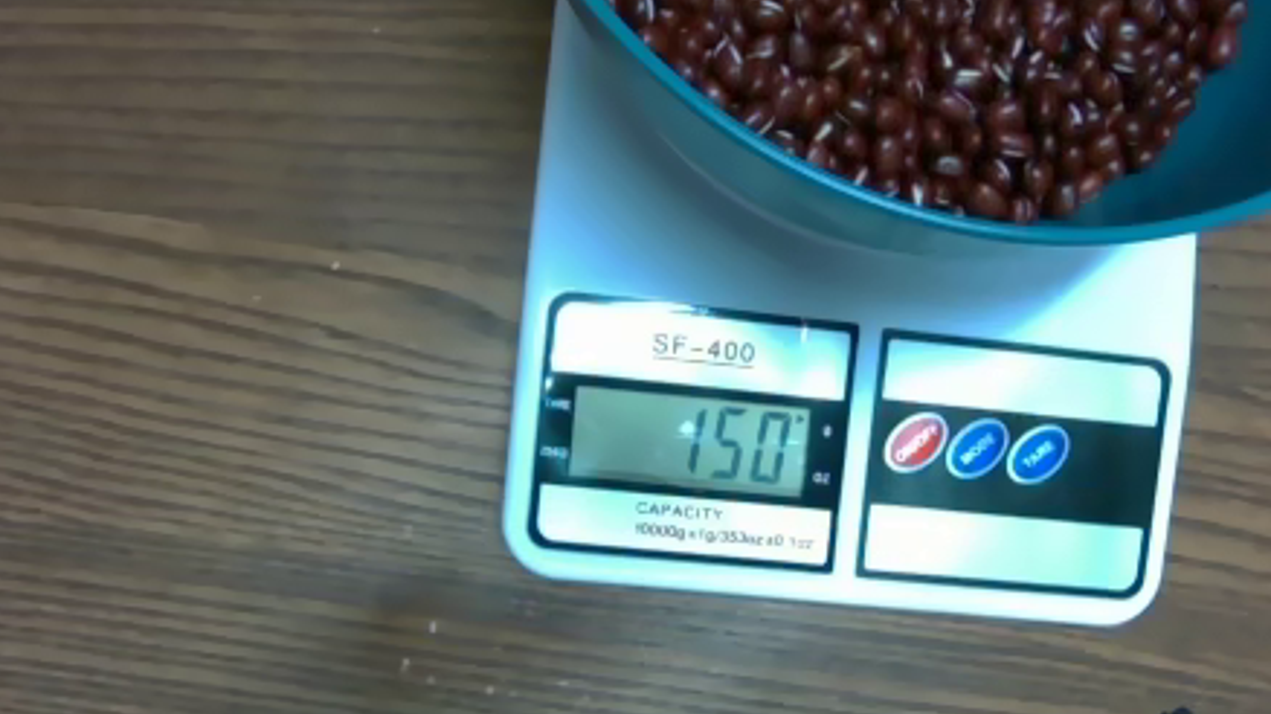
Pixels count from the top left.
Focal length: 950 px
Before I go further, how long is the display?
2.0 inches.
What does the display measure across?
0.8 inches.
Depth to the display, please.
8.2 inches.
Depth to the white plastic scale, please.
8.3 inches.
